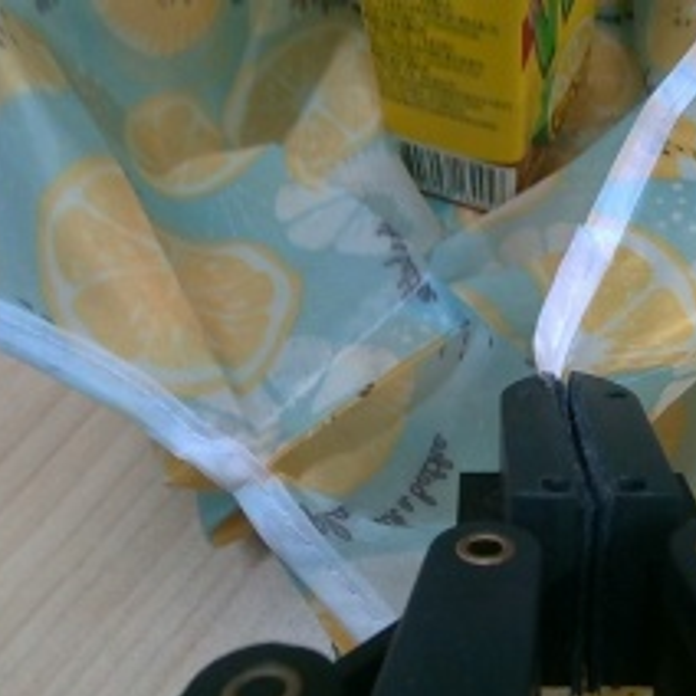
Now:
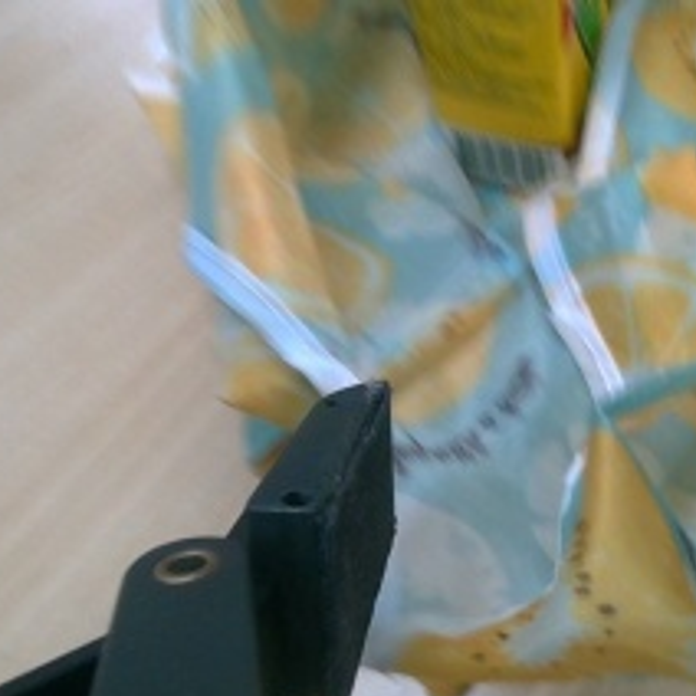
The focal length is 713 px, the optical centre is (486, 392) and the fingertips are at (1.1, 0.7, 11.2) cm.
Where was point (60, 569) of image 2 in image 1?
out of view
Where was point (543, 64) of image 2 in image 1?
[501, 82]
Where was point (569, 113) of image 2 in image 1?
[524, 136]
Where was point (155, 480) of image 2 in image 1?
[74, 515]
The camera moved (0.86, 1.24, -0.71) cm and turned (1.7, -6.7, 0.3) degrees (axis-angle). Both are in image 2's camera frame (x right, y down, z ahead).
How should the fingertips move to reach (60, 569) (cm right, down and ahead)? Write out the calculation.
Same point in image 1: out of view, so can't triangulate
Depth by eye ≈ 18.5 cm
Right of the camera = (x - centre x) · depth / focal length = (60 - 486) · 18.5 / 713 = -11.1 cm
Down from the camera = (y - centre y) · depth / focal length = (569 - 392) · 18.5 / 713 = 4.6 cm
From the fingertips = (right, down, depth) - fingertips = (-11.1, 4.6, 18.5) - (1.1, 0.7, 11.2) = (-12.2, 3.9, 7.3) cm
Would the fingertips close on that exact spot? no
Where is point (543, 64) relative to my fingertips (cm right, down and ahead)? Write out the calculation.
Same point in image 1: (501, 82)
Lens distortion: small
Corrected for the turn = (501, 82) rotated by (-1.7, 6.7, -0.3) degrees = (583, 104)
Disparity in x = 583 - 543 = 40 px
Pixels from centre = 583 - 486 = 97 px
Depth = (focal length · move right - pixels from centre · move ahead) / disparity = (713 · 0.86 - 97 · (-0.71)) / 40 = (613.18 - (-68.87)) / 40 = 682.05 / 40 = 17.1 cm
Right of the camera = (x - centre x) · depth / focal length = (543 - 486) · 17.1 / 713 = 1.4 cm
Down from the camera = (y - centre y) · depth / focal length = (64 - 392) · 17.1 / 713 = -7.9 cm
From the fingertips = (right, down, depth) - fingertips = (1.4, -7.9, 17.1) - (1.1, 0.7, 11.2) = (0.3, -8.6, 5.9) cm
Would the fingertips close on that exact spot? no
